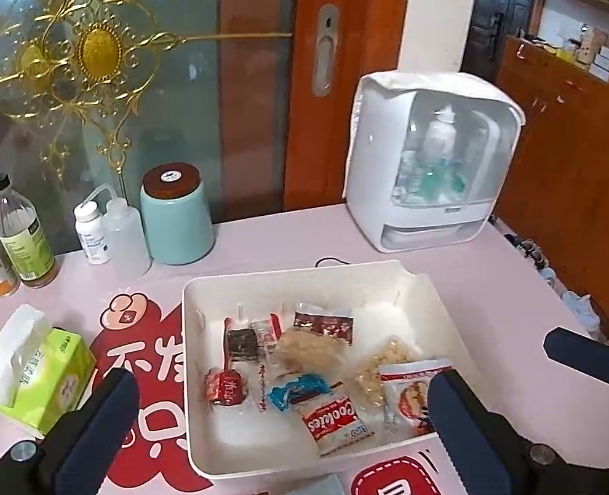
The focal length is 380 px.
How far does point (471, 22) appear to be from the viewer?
2413mm

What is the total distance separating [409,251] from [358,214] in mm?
116

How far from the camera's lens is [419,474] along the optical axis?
0.371m

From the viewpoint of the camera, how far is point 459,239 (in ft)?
2.278

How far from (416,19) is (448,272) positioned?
0.453 meters

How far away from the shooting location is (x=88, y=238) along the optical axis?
20.83 inches

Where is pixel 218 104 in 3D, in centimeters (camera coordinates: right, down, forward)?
(-14.0, -23.9, 58.6)

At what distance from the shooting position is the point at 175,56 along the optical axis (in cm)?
49.8

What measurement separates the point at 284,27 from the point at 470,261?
1.728 ft

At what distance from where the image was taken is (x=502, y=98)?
52.5 centimetres

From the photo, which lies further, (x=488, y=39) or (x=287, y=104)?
(x=488, y=39)

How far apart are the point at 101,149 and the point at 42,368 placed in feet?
1.183

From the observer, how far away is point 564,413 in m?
0.432

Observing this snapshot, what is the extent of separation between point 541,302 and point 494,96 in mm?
378

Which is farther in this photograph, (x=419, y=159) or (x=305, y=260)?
(x=305, y=260)

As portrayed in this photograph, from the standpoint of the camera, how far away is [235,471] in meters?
0.355

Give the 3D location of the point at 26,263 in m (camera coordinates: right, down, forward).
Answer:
(-0.431, 0.019, 0.473)

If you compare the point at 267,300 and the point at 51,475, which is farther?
the point at 267,300

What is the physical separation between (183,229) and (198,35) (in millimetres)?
301

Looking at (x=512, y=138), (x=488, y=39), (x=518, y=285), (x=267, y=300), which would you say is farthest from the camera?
(x=488, y=39)

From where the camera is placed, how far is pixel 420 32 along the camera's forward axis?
22.76 inches

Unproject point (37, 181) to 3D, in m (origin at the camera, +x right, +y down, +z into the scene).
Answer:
(-0.456, -0.121, 0.527)

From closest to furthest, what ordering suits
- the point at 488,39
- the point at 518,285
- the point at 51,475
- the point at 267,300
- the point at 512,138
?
the point at 51,475 < the point at 267,300 < the point at 512,138 < the point at 518,285 < the point at 488,39
